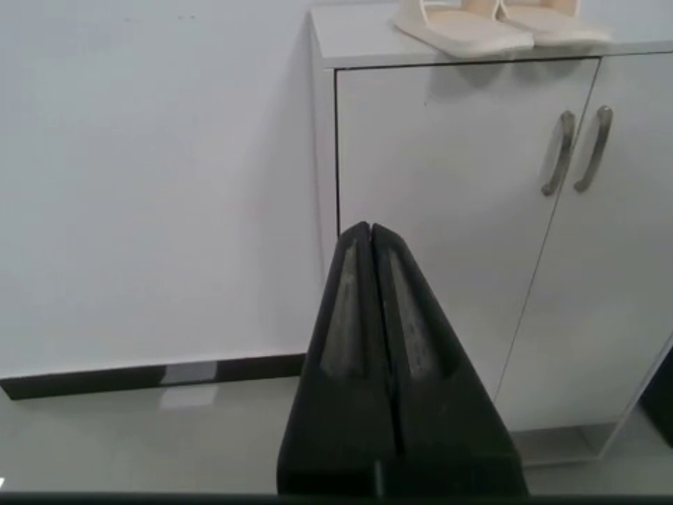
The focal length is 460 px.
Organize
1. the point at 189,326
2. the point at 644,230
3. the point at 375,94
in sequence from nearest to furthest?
the point at 375,94
the point at 644,230
the point at 189,326

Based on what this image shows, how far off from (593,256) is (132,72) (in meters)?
0.47

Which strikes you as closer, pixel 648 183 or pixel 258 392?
pixel 648 183

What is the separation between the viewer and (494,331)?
47.1 cm

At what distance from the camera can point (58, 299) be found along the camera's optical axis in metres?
0.63

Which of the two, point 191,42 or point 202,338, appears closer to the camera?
point 191,42

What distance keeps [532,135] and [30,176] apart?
515 mm

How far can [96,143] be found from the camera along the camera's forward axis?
48.9cm

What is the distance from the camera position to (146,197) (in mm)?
533

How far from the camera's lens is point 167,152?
49.9 cm

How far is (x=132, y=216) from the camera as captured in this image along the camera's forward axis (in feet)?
1.80

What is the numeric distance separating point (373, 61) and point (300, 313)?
1.486 feet

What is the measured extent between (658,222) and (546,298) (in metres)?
0.11

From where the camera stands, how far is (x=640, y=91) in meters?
0.31

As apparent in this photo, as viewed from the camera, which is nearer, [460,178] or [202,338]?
[460,178]

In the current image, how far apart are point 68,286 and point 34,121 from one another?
9.36 inches

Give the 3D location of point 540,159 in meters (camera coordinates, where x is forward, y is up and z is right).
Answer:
(0.339, 0.069, 0.151)

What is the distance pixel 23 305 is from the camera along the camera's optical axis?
24.82 inches

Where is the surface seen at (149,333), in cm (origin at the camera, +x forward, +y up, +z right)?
(68.0, -12.1, -27.9)

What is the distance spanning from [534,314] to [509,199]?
15.5 centimetres

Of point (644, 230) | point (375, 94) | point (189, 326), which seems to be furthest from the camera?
point (189, 326)

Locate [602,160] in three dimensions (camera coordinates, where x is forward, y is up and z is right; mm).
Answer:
(347, 70, 202)

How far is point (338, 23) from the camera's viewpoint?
351mm
